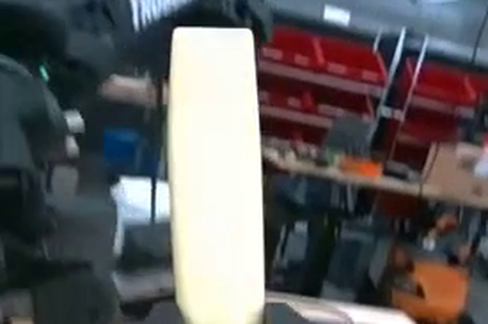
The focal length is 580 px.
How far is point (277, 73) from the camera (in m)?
3.983
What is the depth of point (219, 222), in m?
0.096
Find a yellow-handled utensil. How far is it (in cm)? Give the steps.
Location: (217, 208)
Endpoints: (177, 286), (263, 283)
Apparent size = sqrt((263 - 177)^2 + (286 - 283)^2) = 86 px
Physical size ≈ 1.5 cm
Distance = focal length * physical size / apparent size = 580 * 1.5 / 86 = 10.1 cm
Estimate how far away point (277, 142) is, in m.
3.607
